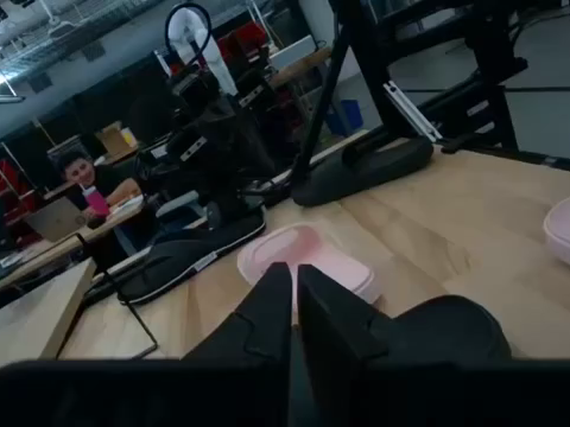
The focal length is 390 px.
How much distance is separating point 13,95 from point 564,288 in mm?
5468

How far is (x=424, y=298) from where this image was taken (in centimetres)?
35.8

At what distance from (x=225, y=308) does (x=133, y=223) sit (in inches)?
80.97

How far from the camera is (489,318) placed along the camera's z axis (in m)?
0.27

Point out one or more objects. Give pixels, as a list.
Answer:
- table (6, 337)

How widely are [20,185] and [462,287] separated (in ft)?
17.49

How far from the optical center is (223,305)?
51.2 centimetres

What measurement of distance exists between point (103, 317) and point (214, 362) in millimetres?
735

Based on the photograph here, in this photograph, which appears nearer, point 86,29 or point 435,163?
point 435,163

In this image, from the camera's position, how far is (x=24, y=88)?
4328 millimetres

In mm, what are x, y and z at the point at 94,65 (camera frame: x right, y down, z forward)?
(-2323, -1800, 4513)

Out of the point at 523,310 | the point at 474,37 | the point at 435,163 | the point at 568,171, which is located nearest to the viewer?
the point at 523,310

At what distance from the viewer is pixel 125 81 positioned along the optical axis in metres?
4.64

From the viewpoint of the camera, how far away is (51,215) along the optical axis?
237.3cm

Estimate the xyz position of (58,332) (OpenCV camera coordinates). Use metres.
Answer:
(-0.190, 0.100, 0.306)

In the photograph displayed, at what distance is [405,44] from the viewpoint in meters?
0.78

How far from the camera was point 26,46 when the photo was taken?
4226mm

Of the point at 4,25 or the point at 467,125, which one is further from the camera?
the point at 4,25
